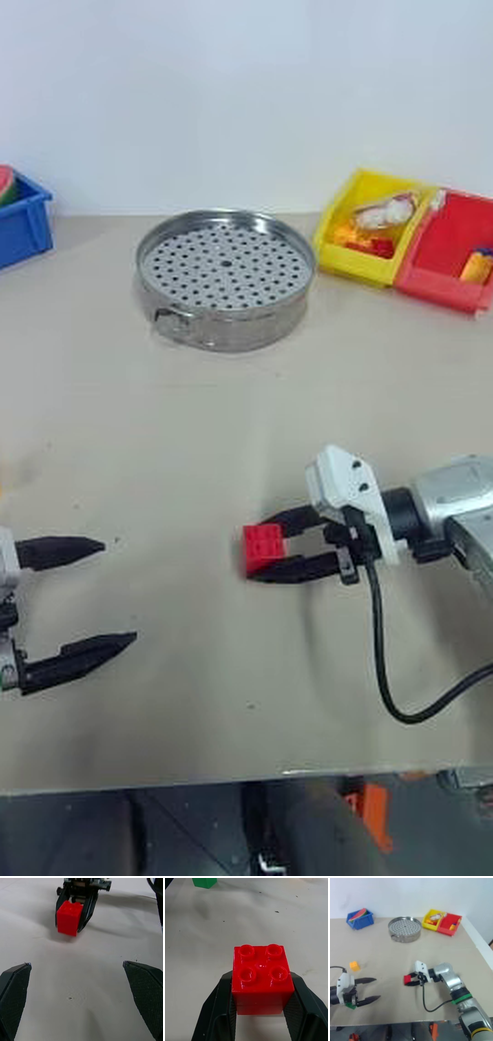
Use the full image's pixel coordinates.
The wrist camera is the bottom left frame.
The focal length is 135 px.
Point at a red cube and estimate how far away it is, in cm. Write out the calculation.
Location: (68, 917)
Opposite edges: (64, 934), (71, 903)
Span in the image = √((71 − 64)² + (934 − 903)²) = 32 px
Real span ≈ 4.6 cm
Distance = focal length × real span ÷ span in the image = 135 × 4.6 ÷ 32 = 19.4 cm
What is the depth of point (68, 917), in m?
0.183
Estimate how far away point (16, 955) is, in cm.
20.4
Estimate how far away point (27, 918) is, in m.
0.266
